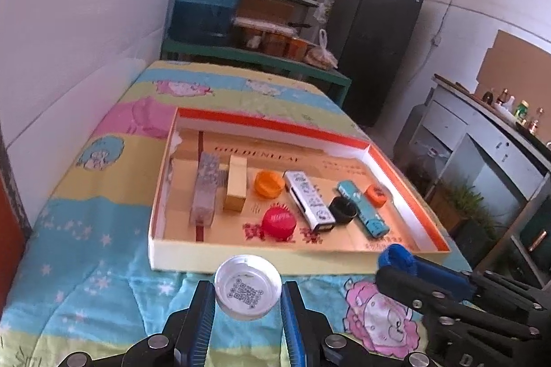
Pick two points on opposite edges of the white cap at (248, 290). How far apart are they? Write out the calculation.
True size: about 3.0 cm
Edge pixels: (248, 255), (248, 320)
Size in pixels = 320 - 255 = 65 px
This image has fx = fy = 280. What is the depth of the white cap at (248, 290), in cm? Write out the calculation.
Distance = focal length * true size / size in pixels = 280 * 3.0 / 65 = 12.9 cm
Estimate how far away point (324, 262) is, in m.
0.21
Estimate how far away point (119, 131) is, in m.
0.31
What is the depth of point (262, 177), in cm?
28.6
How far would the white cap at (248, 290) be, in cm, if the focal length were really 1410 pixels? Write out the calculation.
Distance = focal length * true size / size in pixels = 1410 * 3.0 / 65 = 65.1 cm
